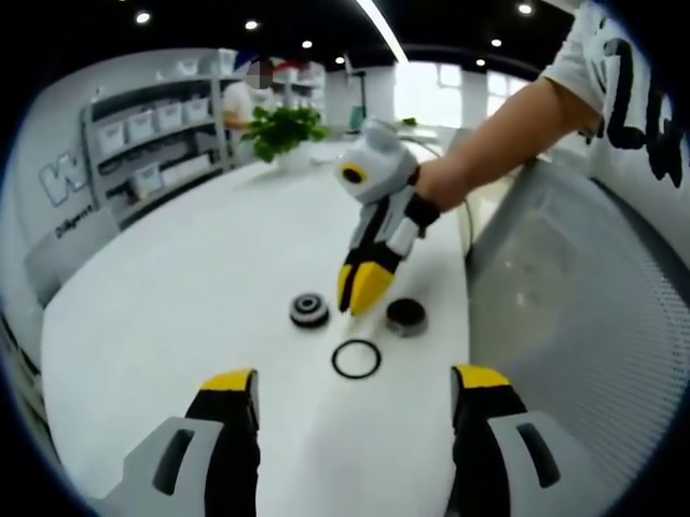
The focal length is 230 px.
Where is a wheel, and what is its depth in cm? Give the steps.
Location: (309, 311)
Edge pixels: (290, 310), (328, 310)
Span in pixels = 328 - 290 = 38 px
Real span ≈ 4.1 cm
Depth = focal length · real span / span in pixels = 230 · 4.1 / 38 = 24.8 cm
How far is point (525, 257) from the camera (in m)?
0.219
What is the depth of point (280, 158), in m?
0.823
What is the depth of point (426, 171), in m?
0.227
